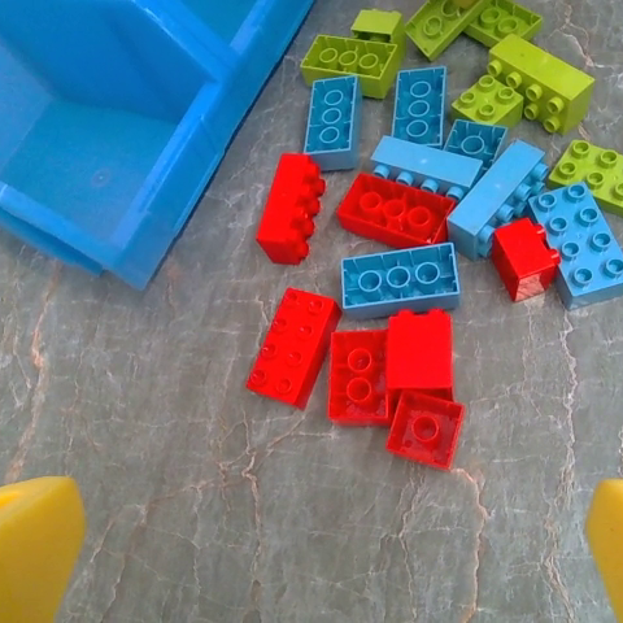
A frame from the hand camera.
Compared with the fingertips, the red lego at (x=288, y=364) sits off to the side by 25 millimeters to the left.
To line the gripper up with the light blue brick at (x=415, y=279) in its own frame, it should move 45 millimeters to the right and 34 millimeters down.
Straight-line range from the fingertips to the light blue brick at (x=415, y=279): 201 millimeters.
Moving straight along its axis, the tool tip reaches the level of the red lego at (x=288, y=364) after 173 millimeters.
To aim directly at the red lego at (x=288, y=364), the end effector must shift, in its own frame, down.
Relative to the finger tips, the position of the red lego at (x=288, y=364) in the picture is higher.
